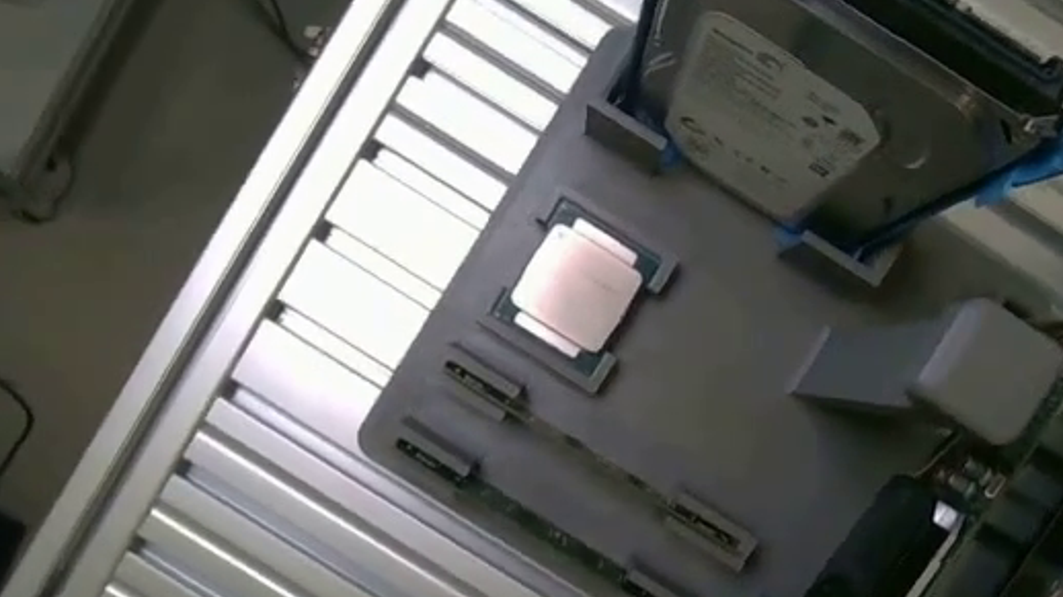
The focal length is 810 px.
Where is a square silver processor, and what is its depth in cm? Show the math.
Location: (579, 284)
Opposite edges: (544, 341), (609, 237)
Apparent span = √((609 - 544)² + (341 - 237)²) = 123 px
Actual span ≈ 4.9 cm
Depth = focal length · actual span / apparent span = 810 · 4.9 / 123 = 32.3 cm
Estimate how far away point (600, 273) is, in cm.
31.8
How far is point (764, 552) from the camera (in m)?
0.335
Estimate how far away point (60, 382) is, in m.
1.191
